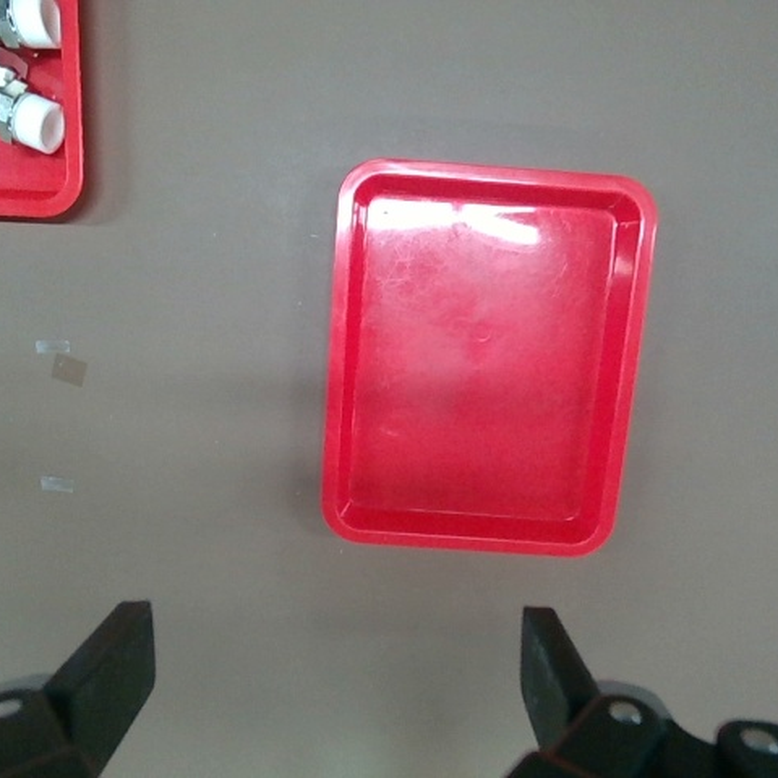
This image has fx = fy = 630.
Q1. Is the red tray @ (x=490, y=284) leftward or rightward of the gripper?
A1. Right.

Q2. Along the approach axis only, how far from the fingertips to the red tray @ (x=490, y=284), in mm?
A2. Around 403 millimeters.

